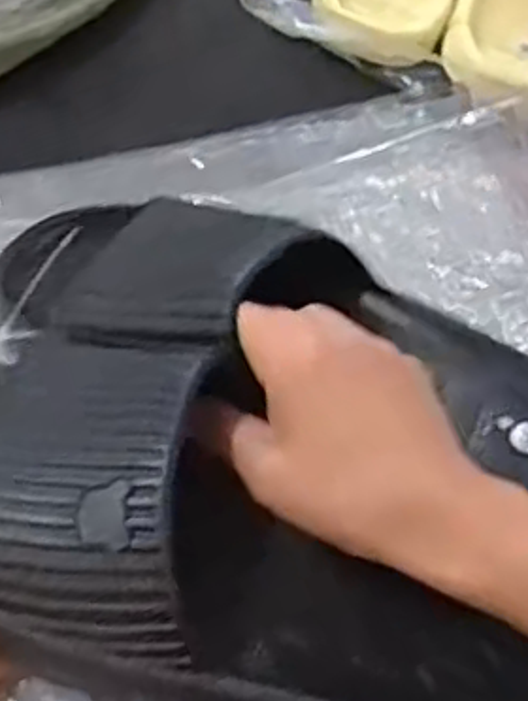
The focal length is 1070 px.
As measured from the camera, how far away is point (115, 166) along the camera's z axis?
54.0 cm

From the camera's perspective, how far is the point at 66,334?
0.432 m

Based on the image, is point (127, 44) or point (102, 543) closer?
point (102, 543)

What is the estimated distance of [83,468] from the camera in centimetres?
36.6

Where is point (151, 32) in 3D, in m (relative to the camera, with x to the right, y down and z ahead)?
(-0.066, -0.187, 0.615)

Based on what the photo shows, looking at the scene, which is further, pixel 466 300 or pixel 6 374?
pixel 466 300

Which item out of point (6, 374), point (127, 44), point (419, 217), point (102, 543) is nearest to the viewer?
point (102, 543)

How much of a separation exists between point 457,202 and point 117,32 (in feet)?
0.737

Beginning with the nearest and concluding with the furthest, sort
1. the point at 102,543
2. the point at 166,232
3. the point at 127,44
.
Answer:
the point at 102,543, the point at 166,232, the point at 127,44

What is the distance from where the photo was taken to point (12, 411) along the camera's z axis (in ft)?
1.308

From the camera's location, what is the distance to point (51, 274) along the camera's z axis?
0.474 m

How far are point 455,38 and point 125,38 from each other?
19.1cm

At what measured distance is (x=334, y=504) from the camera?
36.6 centimetres

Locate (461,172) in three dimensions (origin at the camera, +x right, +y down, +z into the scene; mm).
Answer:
(101, -92, 553)

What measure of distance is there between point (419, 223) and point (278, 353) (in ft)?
0.620

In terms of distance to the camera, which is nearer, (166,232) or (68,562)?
(68,562)

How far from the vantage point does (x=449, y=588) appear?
1.163ft

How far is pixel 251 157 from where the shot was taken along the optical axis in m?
0.551

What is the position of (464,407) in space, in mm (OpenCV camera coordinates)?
(83, 23, 459)

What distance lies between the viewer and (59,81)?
0.602 metres

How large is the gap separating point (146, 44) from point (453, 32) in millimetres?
178

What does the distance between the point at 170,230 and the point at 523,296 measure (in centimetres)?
17.5

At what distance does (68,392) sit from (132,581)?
3.16 inches
